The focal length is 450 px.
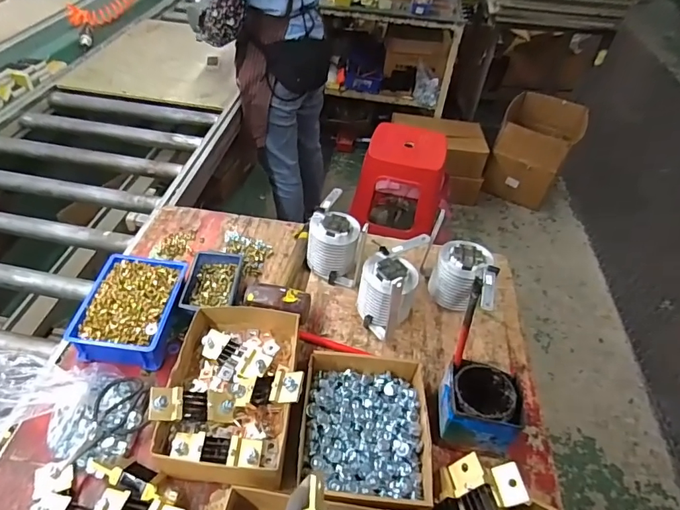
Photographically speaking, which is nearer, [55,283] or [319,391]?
[319,391]

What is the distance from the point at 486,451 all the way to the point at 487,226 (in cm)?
179.7

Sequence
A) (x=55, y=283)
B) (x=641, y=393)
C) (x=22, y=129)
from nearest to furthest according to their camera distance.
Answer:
(x=55, y=283) < (x=22, y=129) < (x=641, y=393)

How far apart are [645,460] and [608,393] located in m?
0.242

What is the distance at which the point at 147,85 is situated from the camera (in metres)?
1.493

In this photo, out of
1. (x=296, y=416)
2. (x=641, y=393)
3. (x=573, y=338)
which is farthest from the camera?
(x=573, y=338)

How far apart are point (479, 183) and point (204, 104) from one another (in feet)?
4.675

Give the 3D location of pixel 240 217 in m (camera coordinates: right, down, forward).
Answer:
(-0.232, -0.086, 1.028)

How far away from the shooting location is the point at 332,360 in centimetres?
73.8

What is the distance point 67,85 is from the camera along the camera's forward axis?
1467 millimetres

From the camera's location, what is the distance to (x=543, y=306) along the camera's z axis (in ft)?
6.332

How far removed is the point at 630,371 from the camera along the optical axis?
178.9 centimetres

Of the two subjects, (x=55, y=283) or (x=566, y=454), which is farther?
(x=566, y=454)

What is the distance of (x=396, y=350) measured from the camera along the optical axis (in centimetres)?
81.7

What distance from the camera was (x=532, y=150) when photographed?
225.8 cm

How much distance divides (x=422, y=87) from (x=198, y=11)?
1397mm

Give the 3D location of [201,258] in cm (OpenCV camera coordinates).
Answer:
(-27.5, 0.7, 87.5)

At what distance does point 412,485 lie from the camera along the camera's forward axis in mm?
629

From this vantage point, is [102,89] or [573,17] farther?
[573,17]

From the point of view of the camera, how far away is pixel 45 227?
3.288 ft

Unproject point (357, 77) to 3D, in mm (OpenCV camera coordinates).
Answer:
(89, -967, 2477)

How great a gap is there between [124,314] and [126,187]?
3.169 ft

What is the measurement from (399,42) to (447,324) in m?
2.045
